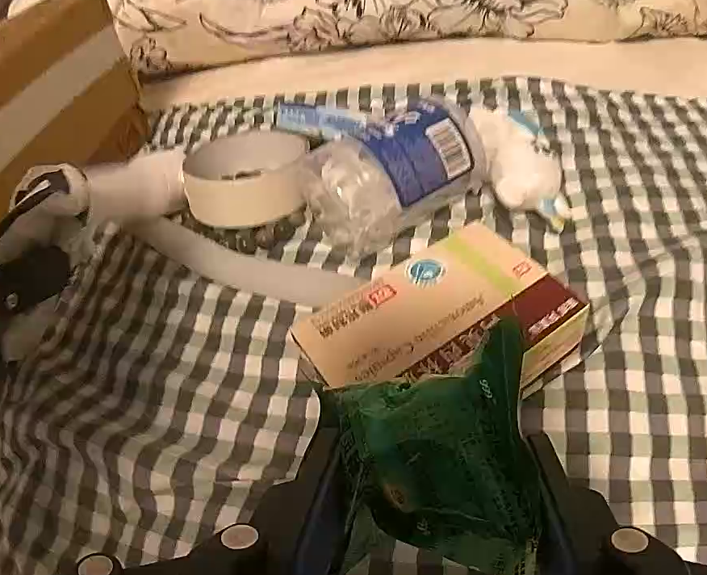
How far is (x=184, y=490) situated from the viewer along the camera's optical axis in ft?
0.638

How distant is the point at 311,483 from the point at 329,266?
18.7 cm

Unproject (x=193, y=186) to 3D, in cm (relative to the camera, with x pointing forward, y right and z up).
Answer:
(28.2, -9.6, 5.9)

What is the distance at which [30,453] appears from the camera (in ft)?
0.706

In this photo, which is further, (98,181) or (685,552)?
(98,181)

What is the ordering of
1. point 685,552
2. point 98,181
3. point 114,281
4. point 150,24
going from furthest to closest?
point 150,24, point 114,281, point 98,181, point 685,552

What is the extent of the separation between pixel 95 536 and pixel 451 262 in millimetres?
212

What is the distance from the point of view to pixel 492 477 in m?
0.097

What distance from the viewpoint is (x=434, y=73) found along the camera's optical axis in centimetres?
39.0

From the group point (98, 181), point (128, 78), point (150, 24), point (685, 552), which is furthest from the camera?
point (150, 24)

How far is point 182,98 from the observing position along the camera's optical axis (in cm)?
44.4

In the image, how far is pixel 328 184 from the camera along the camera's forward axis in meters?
0.247

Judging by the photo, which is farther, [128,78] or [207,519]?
[128,78]

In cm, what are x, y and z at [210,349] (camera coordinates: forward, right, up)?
(24.8, -7.4, -3.1)

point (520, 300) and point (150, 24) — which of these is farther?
point (150, 24)

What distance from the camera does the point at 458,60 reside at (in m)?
0.401

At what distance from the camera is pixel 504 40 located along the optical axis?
423 mm

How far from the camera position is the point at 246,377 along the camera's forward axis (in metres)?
0.234

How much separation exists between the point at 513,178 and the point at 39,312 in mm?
223

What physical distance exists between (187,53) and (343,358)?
16.01 inches

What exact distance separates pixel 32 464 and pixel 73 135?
0.701 ft

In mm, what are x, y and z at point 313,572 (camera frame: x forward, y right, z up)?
(72, -8, -46)

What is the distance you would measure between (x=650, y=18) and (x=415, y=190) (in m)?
0.354
